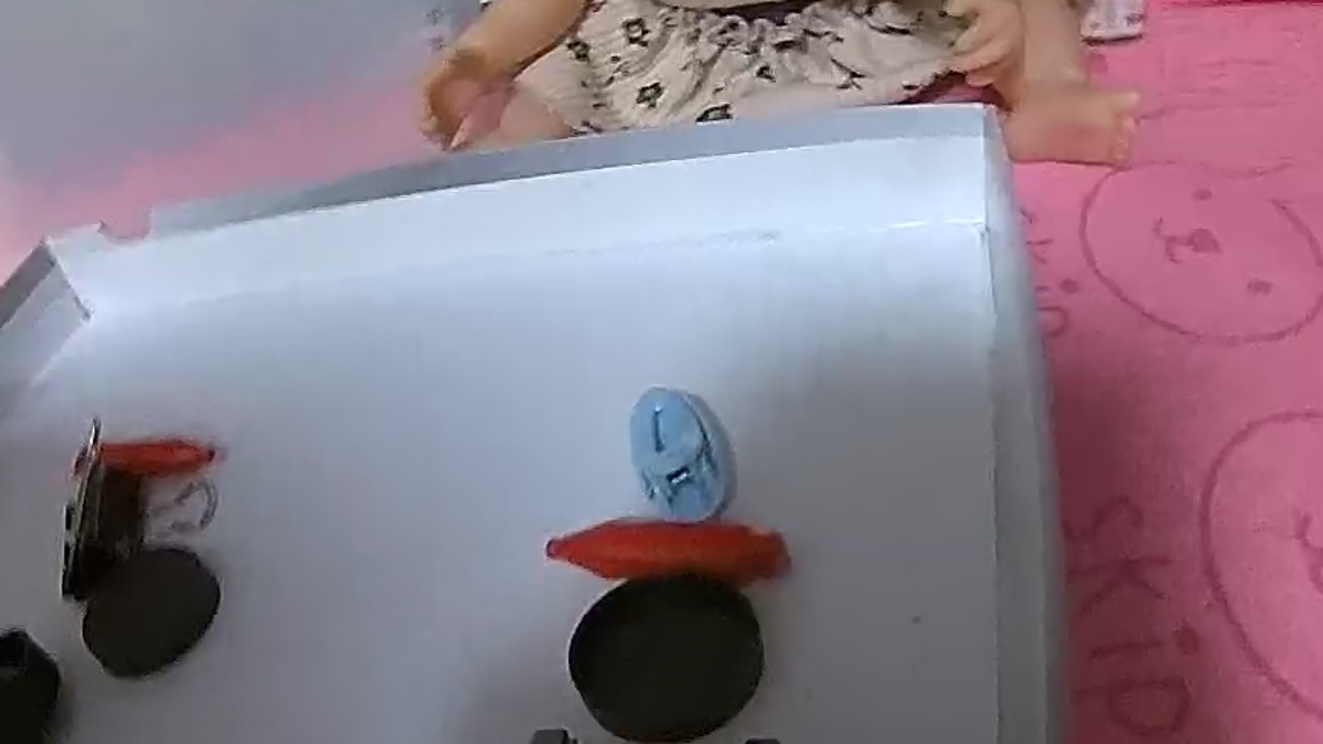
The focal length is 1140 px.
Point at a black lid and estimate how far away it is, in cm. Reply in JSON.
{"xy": [669, 656], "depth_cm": 19.4}
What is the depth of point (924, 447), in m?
0.222
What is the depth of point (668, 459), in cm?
22.9
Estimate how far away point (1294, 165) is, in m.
0.270
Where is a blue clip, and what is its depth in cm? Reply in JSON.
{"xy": [682, 450], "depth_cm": 22.9}
